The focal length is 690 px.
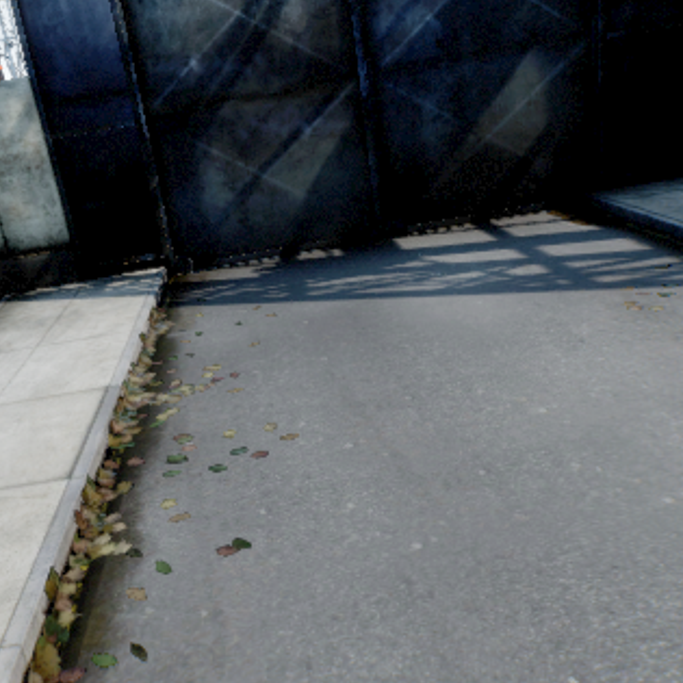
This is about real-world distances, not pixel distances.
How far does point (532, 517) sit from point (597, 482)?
632mm

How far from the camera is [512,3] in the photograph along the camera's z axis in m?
11.7

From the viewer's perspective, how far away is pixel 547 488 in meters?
5.32

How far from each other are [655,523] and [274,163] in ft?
29.1

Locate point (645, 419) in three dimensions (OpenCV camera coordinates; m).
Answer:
(2.39, 0.61, 6.07)

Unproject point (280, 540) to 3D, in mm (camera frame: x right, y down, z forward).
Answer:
(-466, 1413, 5030)

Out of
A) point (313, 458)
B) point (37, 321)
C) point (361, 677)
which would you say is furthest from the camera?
point (37, 321)

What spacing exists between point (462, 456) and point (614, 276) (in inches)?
182

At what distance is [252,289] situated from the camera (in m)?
10.9

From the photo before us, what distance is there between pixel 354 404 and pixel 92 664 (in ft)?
11.3

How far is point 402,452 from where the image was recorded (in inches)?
235

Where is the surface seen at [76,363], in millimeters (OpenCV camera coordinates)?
(-3303, 262, 8249)

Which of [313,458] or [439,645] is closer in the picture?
[439,645]

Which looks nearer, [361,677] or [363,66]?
[361,677]

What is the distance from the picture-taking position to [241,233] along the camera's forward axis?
40.5 ft

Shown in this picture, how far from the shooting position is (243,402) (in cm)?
718

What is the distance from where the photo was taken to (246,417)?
6.86 meters

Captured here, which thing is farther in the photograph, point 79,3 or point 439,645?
point 79,3

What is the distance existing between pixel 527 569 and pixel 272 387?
3552 millimetres

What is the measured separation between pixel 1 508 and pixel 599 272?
7.70m

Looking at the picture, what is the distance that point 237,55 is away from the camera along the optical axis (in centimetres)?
1125

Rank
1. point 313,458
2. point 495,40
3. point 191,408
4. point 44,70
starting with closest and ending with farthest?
1. point 313,458
2. point 191,408
3. point 44,70
4. point 495,40

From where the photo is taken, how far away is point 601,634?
4072mm
